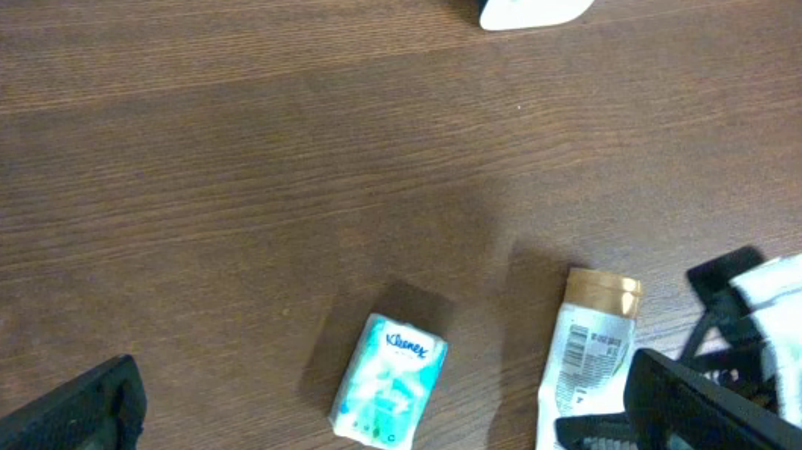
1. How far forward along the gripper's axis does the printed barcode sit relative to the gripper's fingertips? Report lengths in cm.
19.1 cm
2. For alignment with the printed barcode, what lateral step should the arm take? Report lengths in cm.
Right: 12.8 cm
